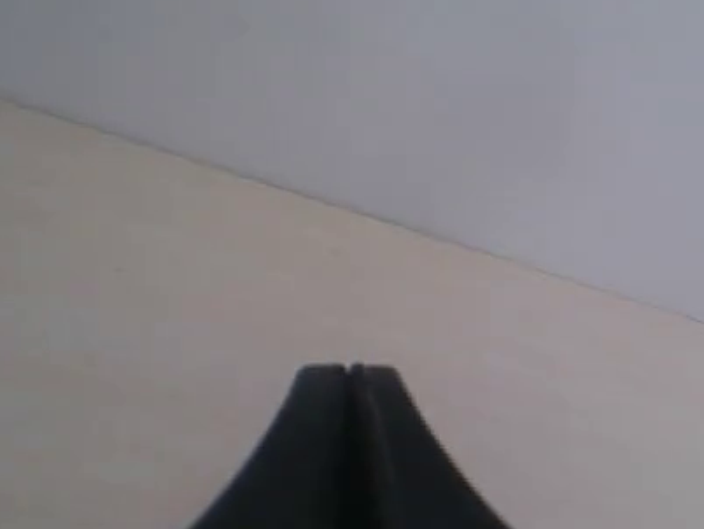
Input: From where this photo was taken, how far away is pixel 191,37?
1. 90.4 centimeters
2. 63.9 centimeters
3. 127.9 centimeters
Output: 2. 63.9 centimeters
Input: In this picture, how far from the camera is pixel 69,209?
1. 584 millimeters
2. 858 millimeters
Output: 1. 584 millimeters
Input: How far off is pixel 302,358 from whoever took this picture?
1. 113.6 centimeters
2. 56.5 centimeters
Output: 2. 56.5 centimeters
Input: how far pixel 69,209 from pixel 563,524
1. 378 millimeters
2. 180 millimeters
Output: 1. 378 millimeters
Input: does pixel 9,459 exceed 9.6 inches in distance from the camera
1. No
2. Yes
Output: 2. Yes
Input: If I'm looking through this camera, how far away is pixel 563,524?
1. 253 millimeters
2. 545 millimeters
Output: 2. 545 millimeters
